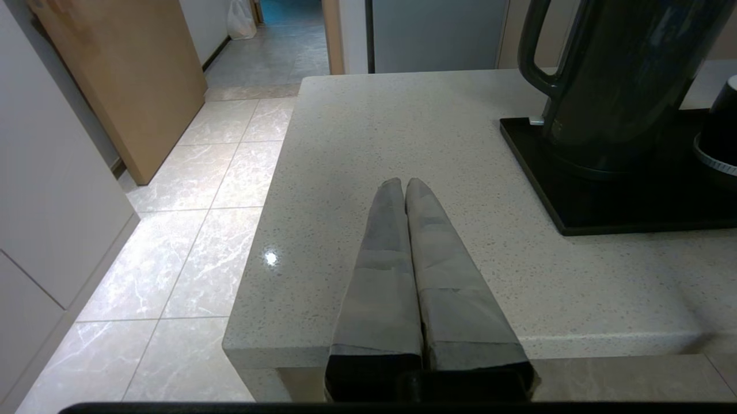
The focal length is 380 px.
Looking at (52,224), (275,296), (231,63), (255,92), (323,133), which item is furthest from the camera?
(231,63)

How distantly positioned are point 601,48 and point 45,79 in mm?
1633

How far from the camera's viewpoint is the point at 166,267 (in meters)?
1.518

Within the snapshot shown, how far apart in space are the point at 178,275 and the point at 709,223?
1576 mm

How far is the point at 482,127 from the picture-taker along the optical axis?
601 mm

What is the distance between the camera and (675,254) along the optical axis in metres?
0.392

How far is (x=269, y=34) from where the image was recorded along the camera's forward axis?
3.819 m

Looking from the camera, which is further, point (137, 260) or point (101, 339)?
point (137, 260)

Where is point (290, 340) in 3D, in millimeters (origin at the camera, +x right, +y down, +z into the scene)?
(-72, 120, 348)

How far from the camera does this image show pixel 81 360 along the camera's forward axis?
1247 mm

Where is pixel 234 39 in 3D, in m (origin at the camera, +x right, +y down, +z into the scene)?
(-1.348, -1.722, 3.756)

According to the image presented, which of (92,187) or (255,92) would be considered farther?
(255,92)

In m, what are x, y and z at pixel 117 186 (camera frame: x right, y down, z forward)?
(-1.074, -0.105, 1.601)

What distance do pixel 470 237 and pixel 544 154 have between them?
7.49 inches

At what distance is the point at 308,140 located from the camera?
60.9 cm

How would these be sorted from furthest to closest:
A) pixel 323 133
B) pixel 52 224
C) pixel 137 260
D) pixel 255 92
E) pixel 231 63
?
pixel 231 63, pixel 255 92, pixel 137 260, pixel 52 224, pixel 323 133

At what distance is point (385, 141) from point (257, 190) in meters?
1.406

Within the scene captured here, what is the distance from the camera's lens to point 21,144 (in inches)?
46.76

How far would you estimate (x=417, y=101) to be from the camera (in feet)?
2.232

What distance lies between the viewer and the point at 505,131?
22.17 inches

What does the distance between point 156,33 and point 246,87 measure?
0.798m

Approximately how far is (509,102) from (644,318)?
43.2 cm

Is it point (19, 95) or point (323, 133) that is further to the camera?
point (19, 95)
